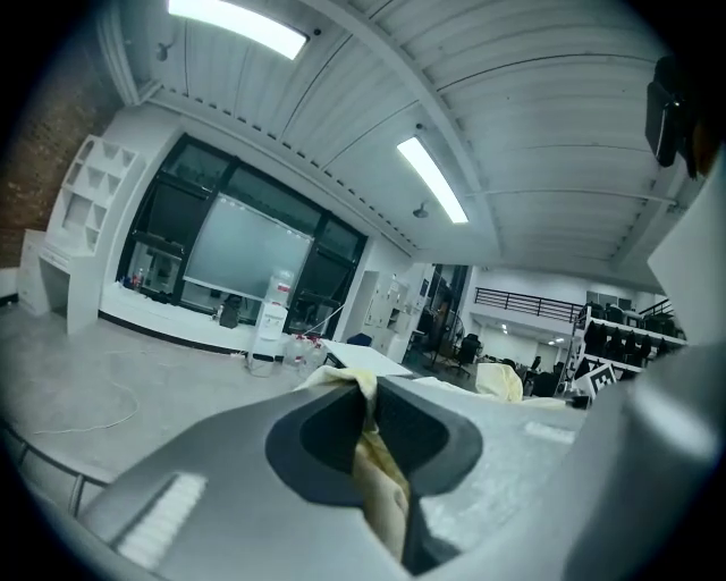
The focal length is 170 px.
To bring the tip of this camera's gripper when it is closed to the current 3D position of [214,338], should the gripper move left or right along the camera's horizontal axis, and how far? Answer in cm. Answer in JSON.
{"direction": "left", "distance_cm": 188.4}

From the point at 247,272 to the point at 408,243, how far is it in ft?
10.375

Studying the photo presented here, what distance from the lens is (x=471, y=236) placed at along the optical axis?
2522mm

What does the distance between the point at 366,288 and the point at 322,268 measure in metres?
0.873

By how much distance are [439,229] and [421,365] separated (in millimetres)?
2977

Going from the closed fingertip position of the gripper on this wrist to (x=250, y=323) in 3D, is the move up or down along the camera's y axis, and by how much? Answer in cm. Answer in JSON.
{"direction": "down", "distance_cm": 40.7}

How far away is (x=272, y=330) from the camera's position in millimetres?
1949

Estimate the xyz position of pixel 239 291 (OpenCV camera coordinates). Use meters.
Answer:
(-1.800, -0.038, 2.143)

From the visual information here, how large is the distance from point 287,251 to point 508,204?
3128 millimetres

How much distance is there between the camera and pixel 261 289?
2.344 m

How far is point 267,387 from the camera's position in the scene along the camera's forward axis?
62.80 inches

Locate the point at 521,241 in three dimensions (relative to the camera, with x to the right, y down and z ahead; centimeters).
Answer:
(240.1, -80.9, 201.6)

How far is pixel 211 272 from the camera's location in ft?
6.088

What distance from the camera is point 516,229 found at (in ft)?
6.108

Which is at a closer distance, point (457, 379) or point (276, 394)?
point (276, 394)

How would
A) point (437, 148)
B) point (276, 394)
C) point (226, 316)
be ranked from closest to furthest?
point (437, 148)
point (276, 394)
point (226, 316)

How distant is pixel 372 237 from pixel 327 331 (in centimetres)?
204.7

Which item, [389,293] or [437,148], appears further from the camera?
[389,293]

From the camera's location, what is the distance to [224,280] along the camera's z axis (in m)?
1.980

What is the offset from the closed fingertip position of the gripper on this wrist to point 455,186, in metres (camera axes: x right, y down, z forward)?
(1.061, -1.320, 1.574)

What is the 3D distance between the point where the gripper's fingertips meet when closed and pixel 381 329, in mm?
2959

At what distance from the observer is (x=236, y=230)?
6.512ft

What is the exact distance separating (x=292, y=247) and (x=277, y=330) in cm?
132.9

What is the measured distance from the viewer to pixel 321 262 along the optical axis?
293.6 centimetres

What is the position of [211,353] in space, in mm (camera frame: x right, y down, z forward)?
(-1927, 754, 1654)

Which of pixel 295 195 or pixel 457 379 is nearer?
pixel 295 195

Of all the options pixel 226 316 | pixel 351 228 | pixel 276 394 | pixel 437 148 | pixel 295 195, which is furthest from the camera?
pixel 351 228
